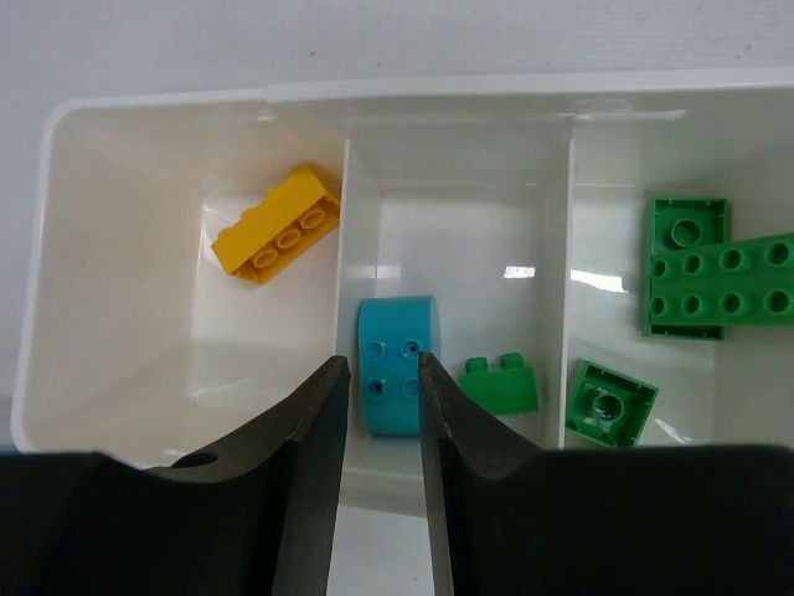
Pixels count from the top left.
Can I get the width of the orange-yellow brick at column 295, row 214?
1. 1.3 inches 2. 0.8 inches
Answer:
1.
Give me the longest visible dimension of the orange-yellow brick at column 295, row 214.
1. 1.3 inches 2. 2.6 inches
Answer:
2.
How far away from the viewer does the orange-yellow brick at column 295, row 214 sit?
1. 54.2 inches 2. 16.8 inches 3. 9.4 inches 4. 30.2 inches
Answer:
3.
